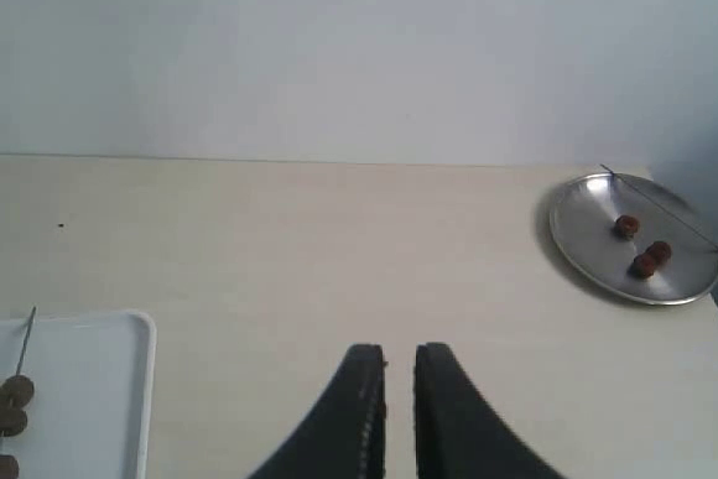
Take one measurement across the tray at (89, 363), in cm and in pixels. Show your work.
Real size ~ 10.0 cm
Edges: (28, 422), (148, 431)
Size in the image = sqrt((148 - 28)**2 + (431 - 422)**2) = 120 px
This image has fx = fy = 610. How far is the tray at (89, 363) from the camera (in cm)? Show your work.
Depth = focal length * real size / size in the image = 610 * 10.0 / 120 = 50.8 cm
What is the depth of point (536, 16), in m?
0.637
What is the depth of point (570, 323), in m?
0.652
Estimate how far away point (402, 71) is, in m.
0.676
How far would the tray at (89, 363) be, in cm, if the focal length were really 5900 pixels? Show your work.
Depth = focal length * real size / size in the image = 5900 * 10.0 / 120 = 491.7 cm
